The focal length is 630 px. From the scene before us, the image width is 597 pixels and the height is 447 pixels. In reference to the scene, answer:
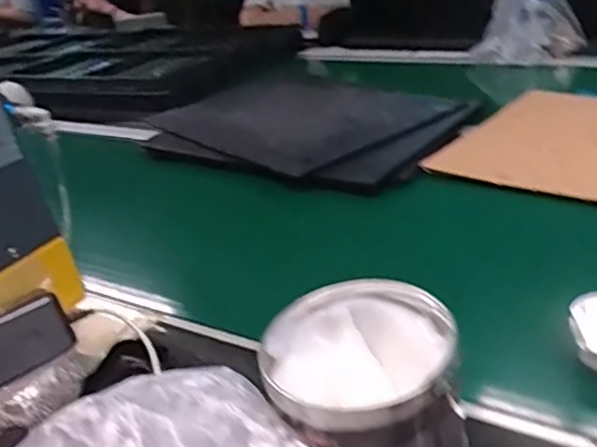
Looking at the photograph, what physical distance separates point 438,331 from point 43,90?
1.187 m

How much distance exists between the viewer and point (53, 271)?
611 mm

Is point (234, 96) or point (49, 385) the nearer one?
point (49, 385)

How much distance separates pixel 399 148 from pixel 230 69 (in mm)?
709

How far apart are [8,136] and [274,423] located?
36.3cm

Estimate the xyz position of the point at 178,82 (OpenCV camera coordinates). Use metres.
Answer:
(-0.235, -0.282, 1.295)

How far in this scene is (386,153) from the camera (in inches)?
34.69

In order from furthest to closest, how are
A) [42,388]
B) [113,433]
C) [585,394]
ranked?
1. [585,394]
2. [42,388]
3. [113,433]

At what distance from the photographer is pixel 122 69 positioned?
1.574 meters

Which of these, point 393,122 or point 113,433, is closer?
point 113,433

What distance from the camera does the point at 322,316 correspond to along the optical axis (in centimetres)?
46.2

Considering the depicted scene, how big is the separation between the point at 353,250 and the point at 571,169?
324 mm

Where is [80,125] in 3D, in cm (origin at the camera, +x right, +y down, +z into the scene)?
(-43.7, -19.9, 134.1)

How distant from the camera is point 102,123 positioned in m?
1.390

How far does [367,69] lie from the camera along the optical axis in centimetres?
164.1

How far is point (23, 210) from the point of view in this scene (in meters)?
0.599

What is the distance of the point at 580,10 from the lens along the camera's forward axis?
1415 mm

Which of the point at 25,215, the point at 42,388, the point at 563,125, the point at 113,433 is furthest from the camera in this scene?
the point at 563,125

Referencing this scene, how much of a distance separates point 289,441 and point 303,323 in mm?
97

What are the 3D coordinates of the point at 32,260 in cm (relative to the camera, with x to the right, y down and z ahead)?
(-24.2, 3.5, 61.1)

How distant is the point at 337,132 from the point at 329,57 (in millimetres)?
772

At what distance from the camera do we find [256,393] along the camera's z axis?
0.403 meters

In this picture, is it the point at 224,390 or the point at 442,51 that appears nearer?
the point at 224,390
